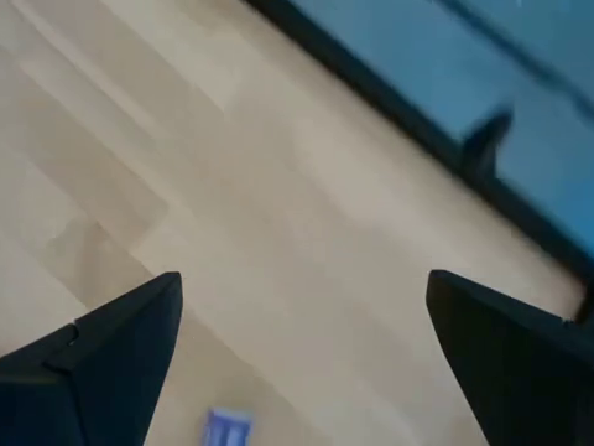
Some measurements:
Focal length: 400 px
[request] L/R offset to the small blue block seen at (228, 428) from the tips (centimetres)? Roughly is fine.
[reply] 4 left
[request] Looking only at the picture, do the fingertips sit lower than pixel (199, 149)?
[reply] yes
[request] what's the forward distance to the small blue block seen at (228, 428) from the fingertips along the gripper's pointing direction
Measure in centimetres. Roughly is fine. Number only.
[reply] 10
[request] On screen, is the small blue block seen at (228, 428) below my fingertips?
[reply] yes
